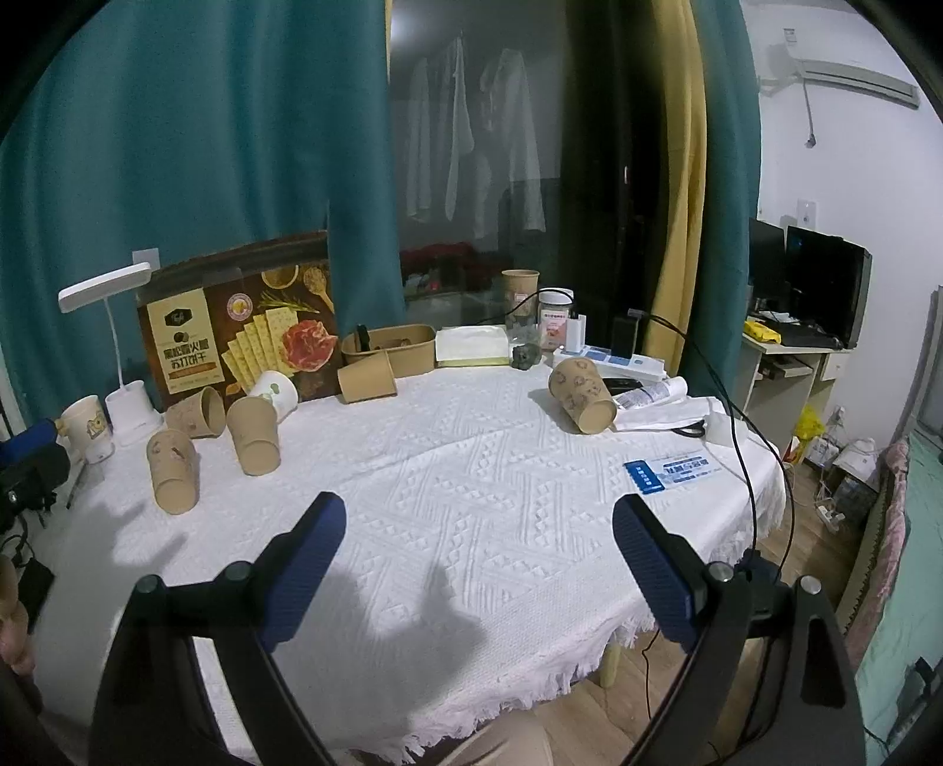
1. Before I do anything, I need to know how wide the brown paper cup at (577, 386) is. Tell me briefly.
The real width of the brown paper cup at (577, 386) is roughly 5.9 centimetres.
